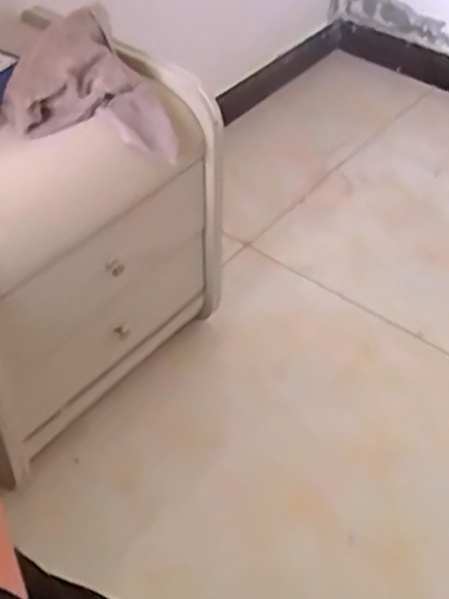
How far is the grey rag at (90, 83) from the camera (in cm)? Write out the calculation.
Endpoints: (2, 111), (165, 111)
Actual size ≈ 21.2 cm
Size in pixels = 165 - 2 = 163 px
Focal length ≈ 750 px
Distance from the camera = focal length · actual size / size in pixels = 750 · 21.2 / 163 = 97.5 cm
